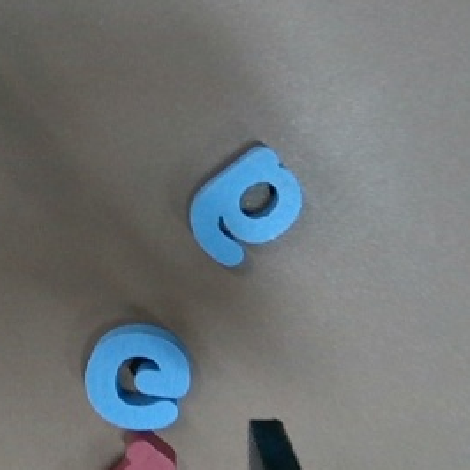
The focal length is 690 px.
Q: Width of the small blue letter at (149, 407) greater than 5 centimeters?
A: no
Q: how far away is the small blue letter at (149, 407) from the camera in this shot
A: Roughly 20.7 centimeters from the viewpoint.
